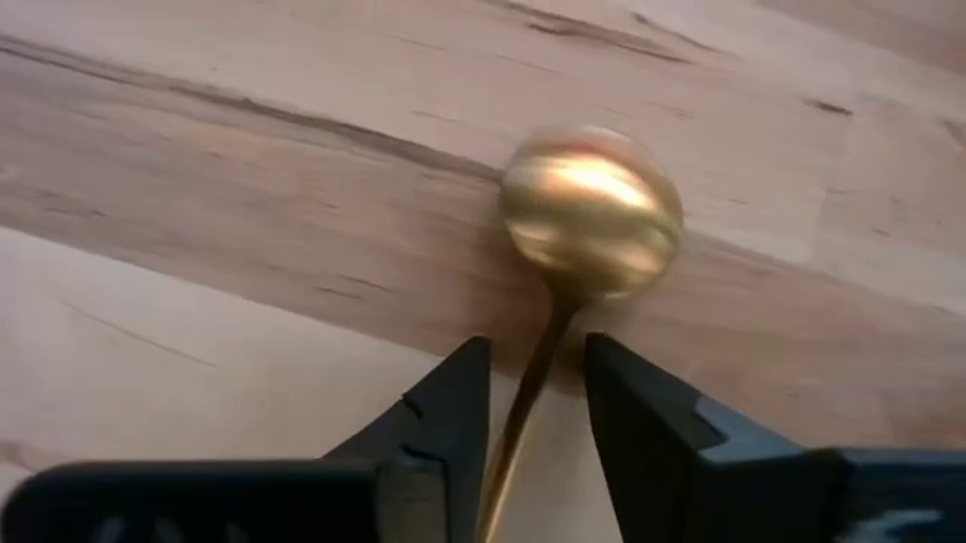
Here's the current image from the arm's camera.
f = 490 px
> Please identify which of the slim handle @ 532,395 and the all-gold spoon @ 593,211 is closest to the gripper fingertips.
The slim handle.
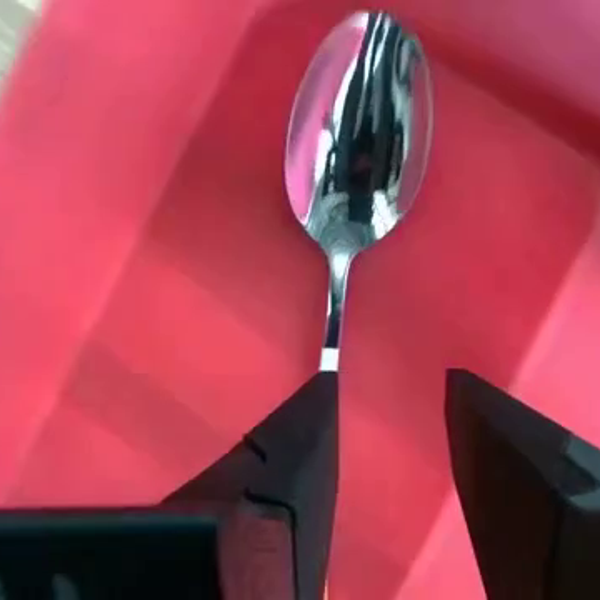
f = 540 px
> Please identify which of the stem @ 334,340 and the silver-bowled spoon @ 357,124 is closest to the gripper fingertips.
The stem.
